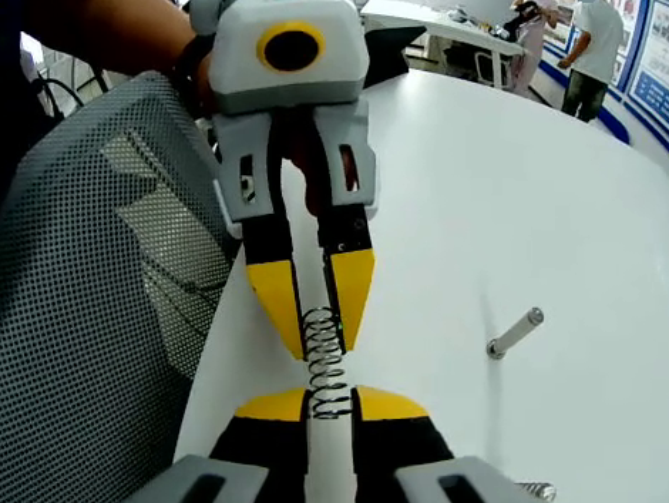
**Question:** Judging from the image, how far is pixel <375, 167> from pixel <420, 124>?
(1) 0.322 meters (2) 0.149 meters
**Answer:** 1

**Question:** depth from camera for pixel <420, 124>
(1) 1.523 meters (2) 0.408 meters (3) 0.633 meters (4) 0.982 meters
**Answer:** 2

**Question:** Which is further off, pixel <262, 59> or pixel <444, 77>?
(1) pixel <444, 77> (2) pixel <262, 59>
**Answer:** 1

